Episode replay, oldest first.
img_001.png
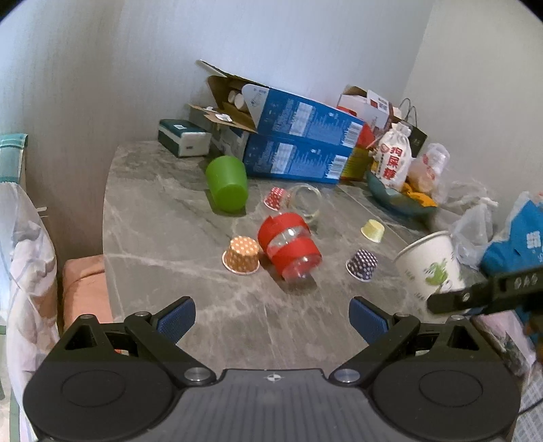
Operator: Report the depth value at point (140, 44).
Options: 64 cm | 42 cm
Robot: 42 cm
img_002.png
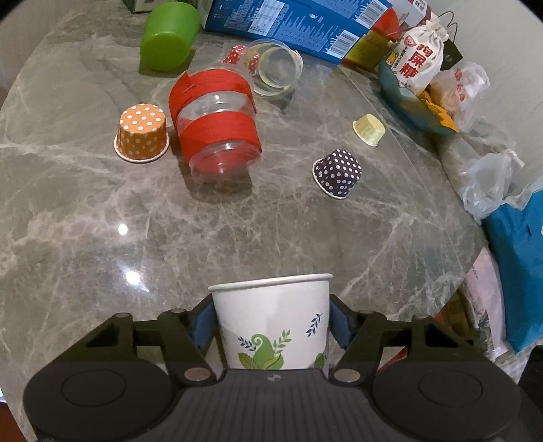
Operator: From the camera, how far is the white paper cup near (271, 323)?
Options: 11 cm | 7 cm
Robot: 11 cm
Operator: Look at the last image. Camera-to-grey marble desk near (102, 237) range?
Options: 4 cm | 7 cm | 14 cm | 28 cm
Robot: 14 cm
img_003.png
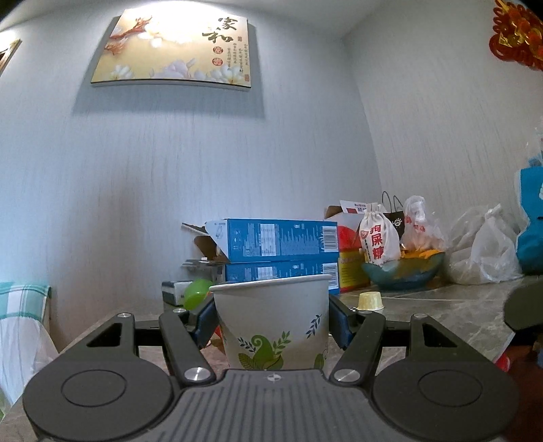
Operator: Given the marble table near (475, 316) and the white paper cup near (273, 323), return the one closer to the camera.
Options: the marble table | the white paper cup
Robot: the white paper cup
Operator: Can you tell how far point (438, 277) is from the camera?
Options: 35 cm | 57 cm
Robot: 57 cm
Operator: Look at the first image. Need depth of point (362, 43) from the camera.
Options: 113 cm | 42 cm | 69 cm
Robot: 69 cm
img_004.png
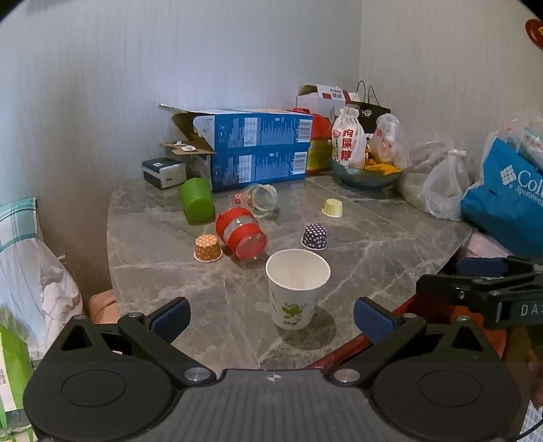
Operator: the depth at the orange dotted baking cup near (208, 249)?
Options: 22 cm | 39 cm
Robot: 39 cm
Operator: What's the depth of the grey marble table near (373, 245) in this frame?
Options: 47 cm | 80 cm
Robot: 47 cm
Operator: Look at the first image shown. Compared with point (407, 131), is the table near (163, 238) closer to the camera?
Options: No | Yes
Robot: Yes
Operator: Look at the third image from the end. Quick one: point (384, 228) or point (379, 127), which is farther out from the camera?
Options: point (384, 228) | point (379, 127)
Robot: point (379, 127)
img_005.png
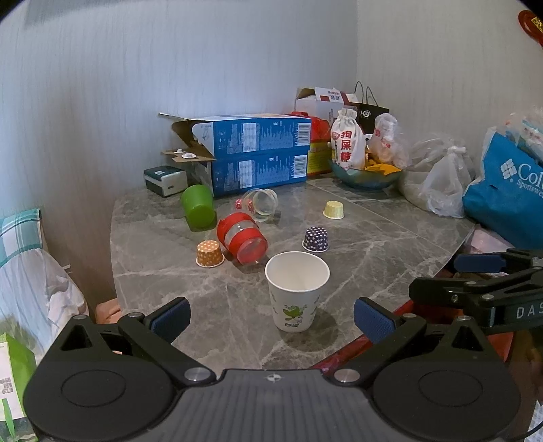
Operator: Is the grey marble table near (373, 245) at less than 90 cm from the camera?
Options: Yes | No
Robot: Yes
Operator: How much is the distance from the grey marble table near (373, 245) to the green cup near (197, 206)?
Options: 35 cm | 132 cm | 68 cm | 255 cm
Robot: 35 cm
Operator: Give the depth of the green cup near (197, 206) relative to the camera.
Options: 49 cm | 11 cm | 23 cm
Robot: 49 cm
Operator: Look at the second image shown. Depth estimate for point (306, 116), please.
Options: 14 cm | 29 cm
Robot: 29 cm
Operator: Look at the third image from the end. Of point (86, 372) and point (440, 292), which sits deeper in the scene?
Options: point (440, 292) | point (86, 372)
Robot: point (440, 292)
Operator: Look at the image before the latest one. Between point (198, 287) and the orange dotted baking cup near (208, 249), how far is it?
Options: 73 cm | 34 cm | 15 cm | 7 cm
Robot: 7 cm
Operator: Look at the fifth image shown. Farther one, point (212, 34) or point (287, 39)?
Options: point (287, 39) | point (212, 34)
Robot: point (287, 39)
